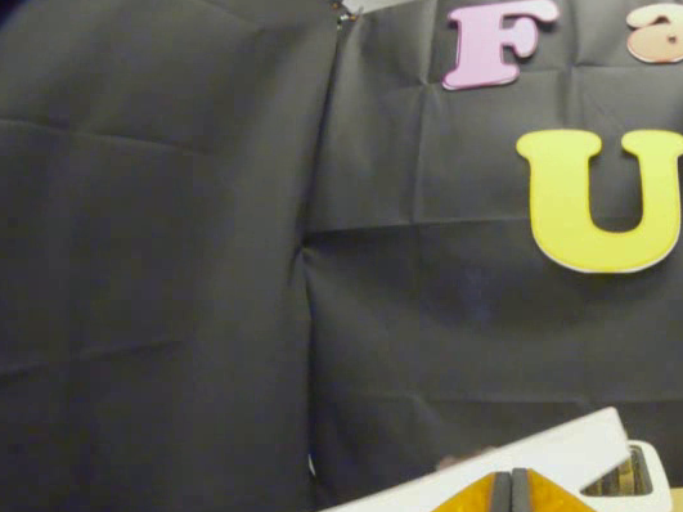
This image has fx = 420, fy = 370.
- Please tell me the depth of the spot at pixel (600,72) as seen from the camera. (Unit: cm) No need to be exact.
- 75 cm
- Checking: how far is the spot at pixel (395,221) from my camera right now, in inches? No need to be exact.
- 38 in
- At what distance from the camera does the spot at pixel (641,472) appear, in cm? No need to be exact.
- 36 cm
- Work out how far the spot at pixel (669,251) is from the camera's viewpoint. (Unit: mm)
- 597 mm
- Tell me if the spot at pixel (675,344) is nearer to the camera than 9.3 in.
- No
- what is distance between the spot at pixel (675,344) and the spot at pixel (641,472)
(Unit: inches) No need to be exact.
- 14 in
